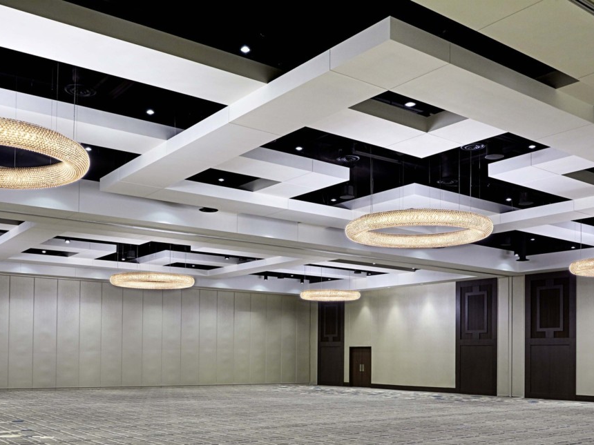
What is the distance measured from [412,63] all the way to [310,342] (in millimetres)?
23311

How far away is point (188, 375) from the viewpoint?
25.4 m

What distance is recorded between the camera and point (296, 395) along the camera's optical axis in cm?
1895

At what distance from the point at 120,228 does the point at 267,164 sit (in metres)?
4.53

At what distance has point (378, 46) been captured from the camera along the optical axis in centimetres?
607

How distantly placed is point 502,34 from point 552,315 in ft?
52.4

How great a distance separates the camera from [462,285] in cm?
2261

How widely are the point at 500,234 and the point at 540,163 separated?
7531mm

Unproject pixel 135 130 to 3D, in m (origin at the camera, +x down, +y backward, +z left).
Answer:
(-1.20, -9.34, 2.11)

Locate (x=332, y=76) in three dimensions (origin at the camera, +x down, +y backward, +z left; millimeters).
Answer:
(-1369, -6754, -330)

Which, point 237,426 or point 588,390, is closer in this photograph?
point 237,426

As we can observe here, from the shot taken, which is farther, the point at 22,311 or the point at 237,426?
the point at 22,311

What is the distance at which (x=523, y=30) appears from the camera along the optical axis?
5.37 m

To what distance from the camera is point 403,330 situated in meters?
24.6

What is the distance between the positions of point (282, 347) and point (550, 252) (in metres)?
12.0

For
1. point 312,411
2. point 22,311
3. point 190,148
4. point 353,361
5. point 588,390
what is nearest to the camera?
point 190,148

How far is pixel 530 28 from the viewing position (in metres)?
5.34

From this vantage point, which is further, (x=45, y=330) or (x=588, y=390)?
(x=45, y=330)

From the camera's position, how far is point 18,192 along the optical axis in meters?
11.8

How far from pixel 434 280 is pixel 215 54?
656 inches

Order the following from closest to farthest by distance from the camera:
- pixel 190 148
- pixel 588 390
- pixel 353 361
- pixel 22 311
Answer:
pixel 190 148
pixel 588 390
pixel 22 311
pixel 353 361

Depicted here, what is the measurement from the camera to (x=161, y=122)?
958 cm

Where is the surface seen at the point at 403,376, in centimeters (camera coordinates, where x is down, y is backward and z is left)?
(516, -2429, -354)
